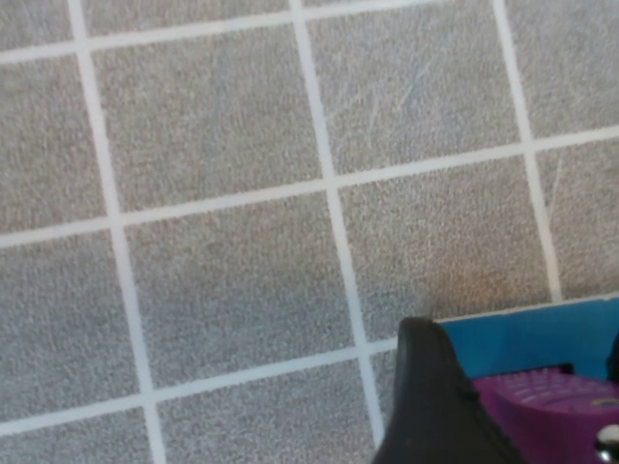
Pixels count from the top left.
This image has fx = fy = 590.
[INFO] pixel <206, 247> / pixel <203, 99> distance (cm): 3
[INFO] pixel <248, 108> depth (from camera) (cm): 14
[INFO] distance between pixel <199, 398> and pixel <248, 108> (cm): 7
[INFO] pixel <206, 247>/pixel <426, 325> closer to camera: pixel <426, 325>
[INFO] camera range to pixel <199, 398> (cm): 13
[INFO] pixel <203, 99> range from camera (cm): 14
[INFO] pixel <511, 297> observed depth (cm): 14
